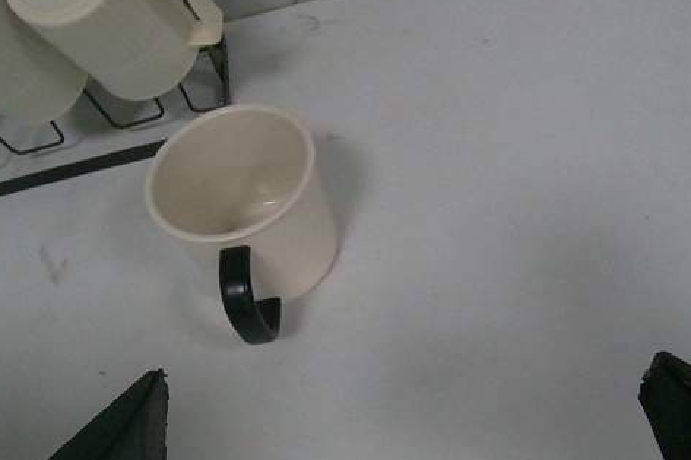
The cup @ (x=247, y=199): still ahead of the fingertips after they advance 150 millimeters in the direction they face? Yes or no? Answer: yes
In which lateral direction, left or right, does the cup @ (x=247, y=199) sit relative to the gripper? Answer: left
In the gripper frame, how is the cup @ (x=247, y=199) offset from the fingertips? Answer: 68 millimeters to the left; 104 millimeters down; 285 millimeters forward
